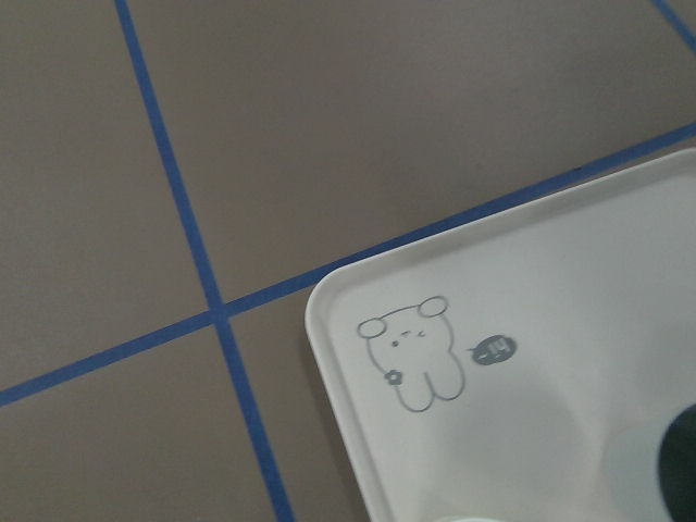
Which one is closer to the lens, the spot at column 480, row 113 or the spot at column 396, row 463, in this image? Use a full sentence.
Of the two, the spot at column 480, row 113 and the spot at column 396, row 463, the one nearest the camera is the spot at column 396, row 463.
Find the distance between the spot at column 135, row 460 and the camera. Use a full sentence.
The depth of the spot at column 135, row 460 is 30.4 cm.
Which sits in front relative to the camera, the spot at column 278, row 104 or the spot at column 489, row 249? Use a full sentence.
Of the spot at column 278, row 104 and the spot at column 489, row 249, nearest the camera position is the spot at column 489, row 249.
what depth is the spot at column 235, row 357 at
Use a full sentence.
Relative to the camera, the spot at column 235, row 357 sits at a depth of 32.0 cm.
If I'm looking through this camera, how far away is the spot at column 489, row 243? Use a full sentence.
The range from the camera to the spot at column 489, row 243 is 33.1 cm.
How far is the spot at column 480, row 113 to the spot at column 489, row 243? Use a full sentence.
The Euclidean distance from the spot at column 480, row 113 to the spot at column 489, row 243 measures 10.1 cm.
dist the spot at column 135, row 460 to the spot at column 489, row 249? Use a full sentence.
The distance separating the spot at column 135, row 460 and the spot at column 489, row 249 is roughly 25.6 cm.
